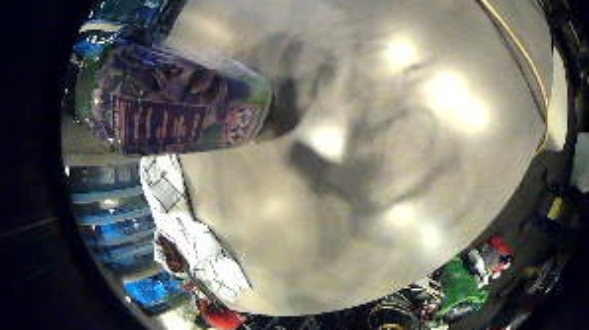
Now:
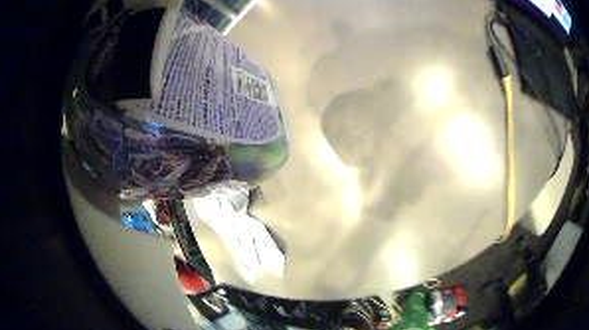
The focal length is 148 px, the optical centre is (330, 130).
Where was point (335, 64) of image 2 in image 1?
[225, 14]
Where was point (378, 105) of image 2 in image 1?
[262, 17]
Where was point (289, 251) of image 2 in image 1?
[238, 256]
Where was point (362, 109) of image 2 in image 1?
[247, 32]
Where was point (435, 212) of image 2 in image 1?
[401, 116]
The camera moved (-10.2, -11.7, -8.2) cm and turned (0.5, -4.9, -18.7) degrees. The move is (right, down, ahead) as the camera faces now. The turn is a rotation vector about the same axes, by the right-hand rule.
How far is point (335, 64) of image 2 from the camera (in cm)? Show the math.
In image 1: (225, 14)
Lens distortion: too large to triangulate
Depth ≈ 27.4 cm
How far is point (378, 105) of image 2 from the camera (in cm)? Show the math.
In image 1: (262, 17)
Lens distortion: too large to triangulate
Depth ≈ 23.5 cm
